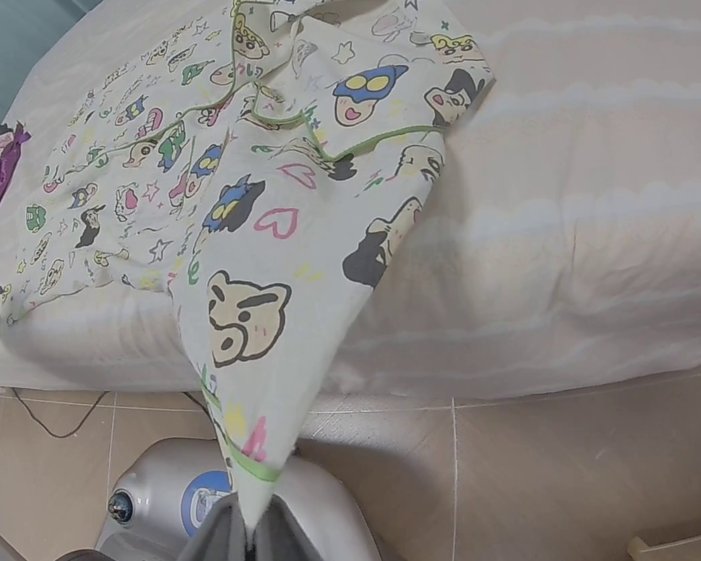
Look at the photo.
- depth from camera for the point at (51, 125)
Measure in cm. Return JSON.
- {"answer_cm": 52.6}
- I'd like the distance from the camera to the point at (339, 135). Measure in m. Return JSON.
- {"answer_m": 0.212}
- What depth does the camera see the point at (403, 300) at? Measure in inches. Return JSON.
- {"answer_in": 8.7}
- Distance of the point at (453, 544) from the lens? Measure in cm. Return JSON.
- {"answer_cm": 46.1}
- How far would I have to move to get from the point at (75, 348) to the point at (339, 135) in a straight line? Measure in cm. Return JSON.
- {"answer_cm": 34.6}
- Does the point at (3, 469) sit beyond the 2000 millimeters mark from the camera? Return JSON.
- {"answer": false}
